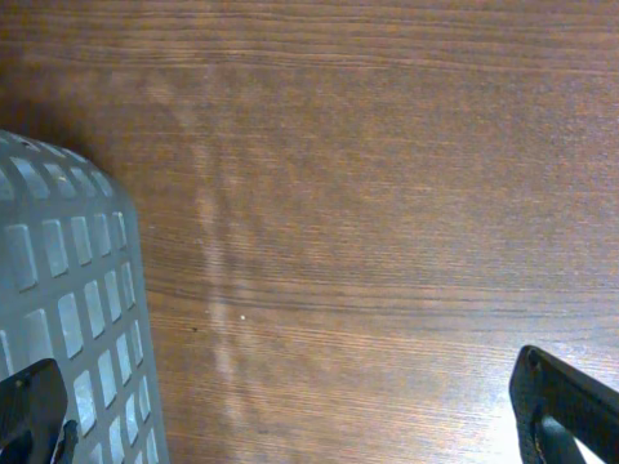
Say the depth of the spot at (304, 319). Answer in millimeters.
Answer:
The spot at (304, 319) sits about 298 millimeters away.
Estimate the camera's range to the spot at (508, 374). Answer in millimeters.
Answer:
294 millimeters, roughly.
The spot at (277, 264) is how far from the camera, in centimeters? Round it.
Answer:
The depth is 29 centimeters.
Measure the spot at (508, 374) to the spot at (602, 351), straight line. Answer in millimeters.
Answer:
It comes to 61 millimeters.
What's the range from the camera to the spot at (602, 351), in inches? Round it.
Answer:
11 inches or so.
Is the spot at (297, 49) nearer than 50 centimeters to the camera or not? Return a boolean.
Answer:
true
